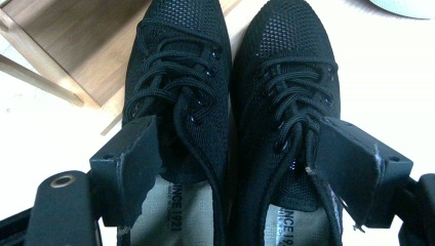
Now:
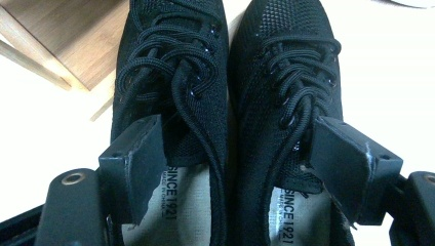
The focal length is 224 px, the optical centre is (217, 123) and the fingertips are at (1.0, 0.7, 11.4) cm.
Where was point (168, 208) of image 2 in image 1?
[173, 220]
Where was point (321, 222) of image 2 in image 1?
[320, 235]
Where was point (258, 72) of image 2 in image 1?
[257, 92]
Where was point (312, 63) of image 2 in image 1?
[309, 84]
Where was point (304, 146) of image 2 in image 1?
[299, 165]
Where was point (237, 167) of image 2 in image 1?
[238, 182]
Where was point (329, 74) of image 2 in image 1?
[326, 94]
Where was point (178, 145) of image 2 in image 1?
[181, 164]
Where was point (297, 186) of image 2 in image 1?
[292, 204]
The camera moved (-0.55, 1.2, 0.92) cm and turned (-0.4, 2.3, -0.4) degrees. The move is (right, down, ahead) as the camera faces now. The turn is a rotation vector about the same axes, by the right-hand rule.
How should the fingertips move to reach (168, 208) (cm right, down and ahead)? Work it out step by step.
Match in image 1: (173, 220)
Lens distortion: small
Corrected for the turn = (173, 220) rotated by (0.4, -2.3, 0.4) degrees = (163, 219)
Disparity in y = 219 - 208 = 11 px
Pixels from centre = 219 - 123 = 96 px
Depth = (focal length · move down - pixels from centre · move ahead) / disparity = (224 · 1.2 - 96 · 0.92) / 11 = (268.8 - 88.32) / 11 = 180.48 / 11 = 16.4 cm
Right of the camera = (x - centre x) · depth / focal length = (168 - 217) · 16.4 / 224 = -3.6 cm
Down from the camera = (y - centre y) · depth / focal length = (208 - 123) · 16.4 / 224 = 6.2 cm
From the fingertips = (right, down, depth) - fingertips = (-3.6, 6.2, 16.4) - (1.0, 0.7, 11.4) = (-4.6, 5.5, 5.0) cm
Would the fingertips close on that exact spot? no
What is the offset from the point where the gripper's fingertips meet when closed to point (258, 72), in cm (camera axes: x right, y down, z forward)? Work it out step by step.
Match in image 1: (257, 92)
Lens distortion: small
Corrected for the turn = (257, 92) rotated by (0.4, -2.3, 0.4) degrees = (248, 91)
Disparity in y = 91 - 72 = 19 px
Pixels from centre = 91 - 123 = -32 px
Depth = (focal length · move down - pixels from centre · move ahead) / disparity = (224 · 1.2 - (-32) · 0.92) / 19 = (268.8 - (-29.44)) / 19 = 298.24 / 19 = 15.7 cm
Right of the camera = (x - centre x) · depth / focal length = (258 - 217) · 15.7 / 224 = 2.9 cm
Down from the camera = (y - centre y) · depth / focal length = (72 - 123) · 15.7 / 224 = -3.6 cm
From the fingertips = (right, down, depth) - fingertips = (2.9, -3.6, 15.7) - (1.0, 0.7, 11.4) = (1.9, -4.3, 4.3) cm
Would the fingertips close on that exact spot? no
